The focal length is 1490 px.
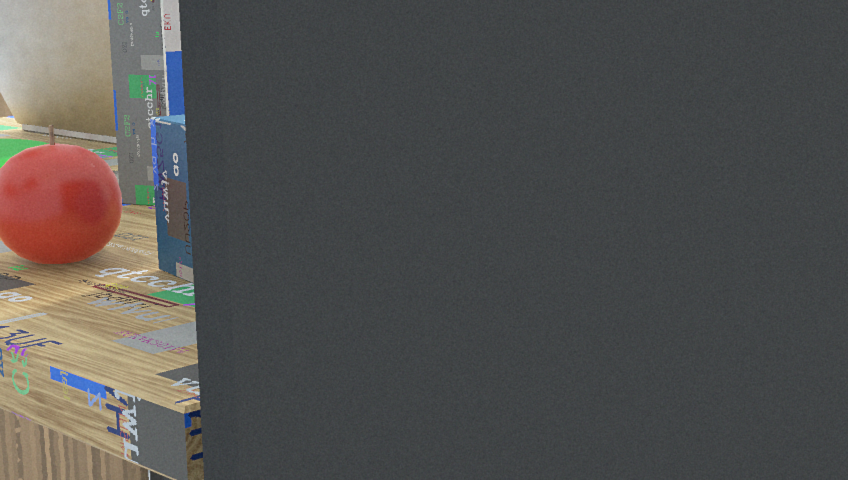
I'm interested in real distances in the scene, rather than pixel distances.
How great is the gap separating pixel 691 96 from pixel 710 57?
2.0 cm

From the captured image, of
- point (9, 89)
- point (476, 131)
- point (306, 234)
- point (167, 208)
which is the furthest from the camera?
point (9, 89)

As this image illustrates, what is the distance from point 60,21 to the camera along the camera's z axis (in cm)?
116.1

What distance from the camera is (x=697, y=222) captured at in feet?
2.116

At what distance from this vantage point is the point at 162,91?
90.7cm

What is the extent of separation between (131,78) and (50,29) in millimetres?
297

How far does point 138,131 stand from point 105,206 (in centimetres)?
18.3

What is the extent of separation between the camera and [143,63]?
909 mm

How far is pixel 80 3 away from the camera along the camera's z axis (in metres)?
1.124

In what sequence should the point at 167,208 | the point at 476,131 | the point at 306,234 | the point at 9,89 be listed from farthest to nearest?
the point at 9,89 > the point at 167,208 > the point at 476,131 > the point at 306,234

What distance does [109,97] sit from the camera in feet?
3.876

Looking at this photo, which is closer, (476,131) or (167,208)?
(476,131)

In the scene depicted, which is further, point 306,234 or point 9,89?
point 9,89

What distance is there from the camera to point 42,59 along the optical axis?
1.220 metres

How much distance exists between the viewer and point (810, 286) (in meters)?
0.717

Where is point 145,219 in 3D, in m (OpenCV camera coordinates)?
(-0.165, -0.012, 0.883)

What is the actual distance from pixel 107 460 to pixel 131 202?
68.54 inches

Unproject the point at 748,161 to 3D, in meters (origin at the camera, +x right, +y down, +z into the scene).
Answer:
(0.145, -0.035, 0.667)

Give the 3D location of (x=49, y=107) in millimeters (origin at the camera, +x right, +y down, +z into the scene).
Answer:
(-318, -113, 1264)

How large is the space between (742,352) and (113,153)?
636mm

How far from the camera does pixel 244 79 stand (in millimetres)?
465

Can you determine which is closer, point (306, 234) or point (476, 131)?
point (306, 234)

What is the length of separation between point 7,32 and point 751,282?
767 millimetres
